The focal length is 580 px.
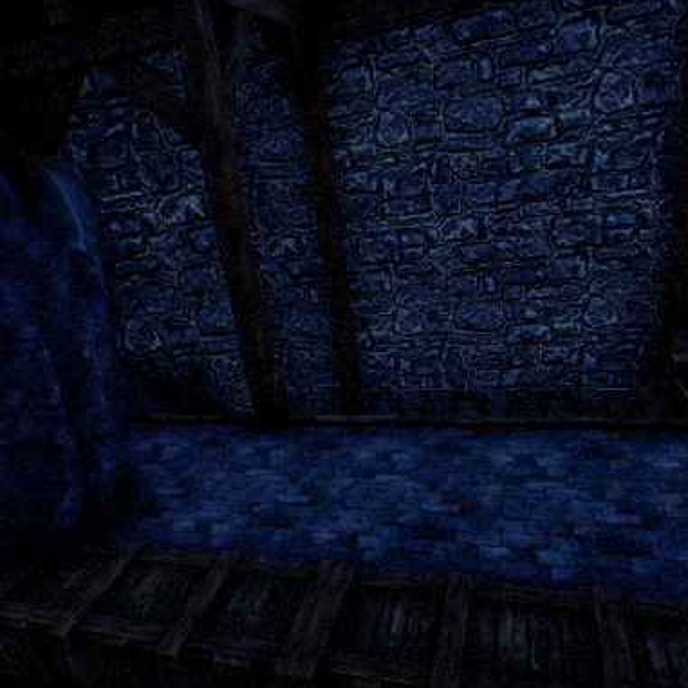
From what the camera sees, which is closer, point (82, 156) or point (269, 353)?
point (269, 353)

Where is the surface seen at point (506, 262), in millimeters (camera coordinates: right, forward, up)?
(2506, 9384, 1202)

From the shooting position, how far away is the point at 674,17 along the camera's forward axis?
7.93 metres

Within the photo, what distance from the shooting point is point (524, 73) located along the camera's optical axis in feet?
28.0

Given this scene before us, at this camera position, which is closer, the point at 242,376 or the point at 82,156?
the point at 82,156

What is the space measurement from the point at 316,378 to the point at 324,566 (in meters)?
6.49

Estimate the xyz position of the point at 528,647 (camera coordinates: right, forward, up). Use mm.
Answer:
(1231, 3713, -2046)

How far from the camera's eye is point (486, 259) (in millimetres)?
9449

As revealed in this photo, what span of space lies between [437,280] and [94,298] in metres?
5.56

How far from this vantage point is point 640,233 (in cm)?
876

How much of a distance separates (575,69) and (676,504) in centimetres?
603

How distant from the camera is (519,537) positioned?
189 inches

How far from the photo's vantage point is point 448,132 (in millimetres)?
9018

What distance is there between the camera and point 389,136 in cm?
926

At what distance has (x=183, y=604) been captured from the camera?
445cm

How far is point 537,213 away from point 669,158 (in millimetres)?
1744

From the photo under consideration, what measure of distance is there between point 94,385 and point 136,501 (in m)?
1.35

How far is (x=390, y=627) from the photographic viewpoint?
399 cm

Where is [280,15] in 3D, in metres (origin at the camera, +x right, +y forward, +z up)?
(-0.85, 8.04, 4.18)

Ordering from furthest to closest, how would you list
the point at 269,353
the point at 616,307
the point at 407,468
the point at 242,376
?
the point at 242,376 > the point at 616,307 > the point at 269,353 > the point at 407,468

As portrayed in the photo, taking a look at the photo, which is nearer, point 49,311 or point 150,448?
point 49,311

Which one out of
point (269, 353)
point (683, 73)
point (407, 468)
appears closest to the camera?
point (407, 468)

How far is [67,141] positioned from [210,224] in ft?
7.31
